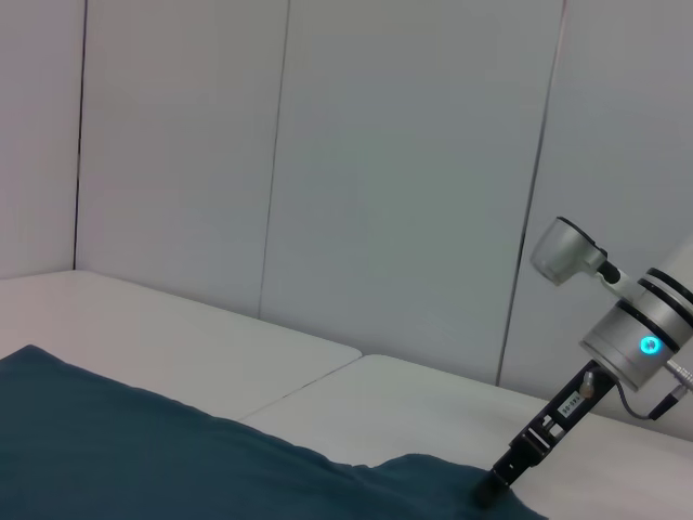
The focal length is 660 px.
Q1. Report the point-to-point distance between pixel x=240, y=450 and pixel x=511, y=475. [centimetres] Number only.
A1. 23.5

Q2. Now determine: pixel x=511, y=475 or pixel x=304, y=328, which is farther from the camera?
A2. pixel x=304, y=328

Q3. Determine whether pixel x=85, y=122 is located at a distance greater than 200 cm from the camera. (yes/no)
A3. no

